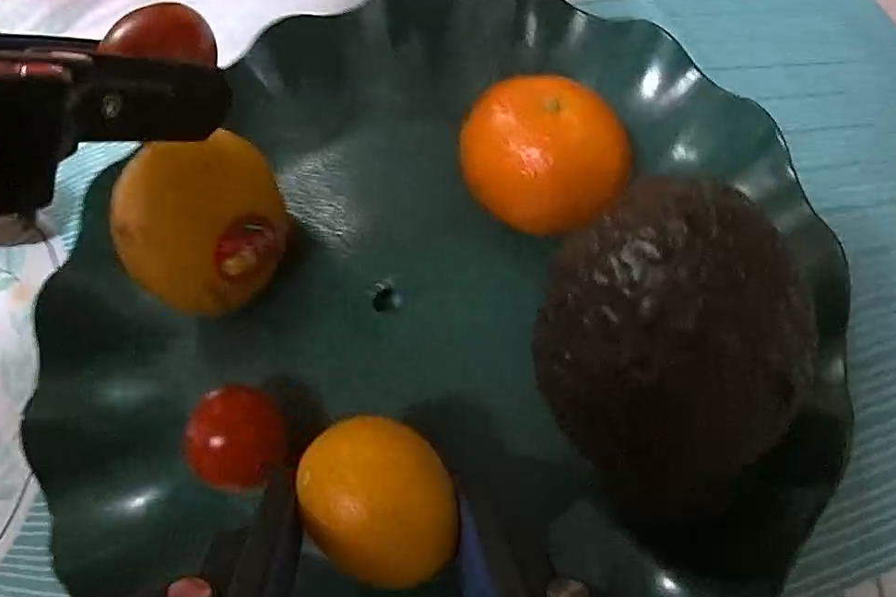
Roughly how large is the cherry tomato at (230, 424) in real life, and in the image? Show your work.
Actual size ~ 2.6 cm
Endpoints: (223, 388), (245, 491)
Size in pixels = sqrt((245 - 223)**2 + (491 - 388)**2) = 105 px
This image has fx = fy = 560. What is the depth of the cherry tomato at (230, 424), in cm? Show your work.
Depth = focal length * actual size / size in pixels = 560 * 2.6 / 105 = 13.9 cm
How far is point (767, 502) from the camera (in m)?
0.10
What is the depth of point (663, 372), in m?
0.09
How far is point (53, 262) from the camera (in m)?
0.22
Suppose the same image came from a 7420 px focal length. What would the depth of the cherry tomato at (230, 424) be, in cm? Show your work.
Depth = focal length * actual size / size in pixels = 7420 * 2.6 / 105 = 183.7 cm
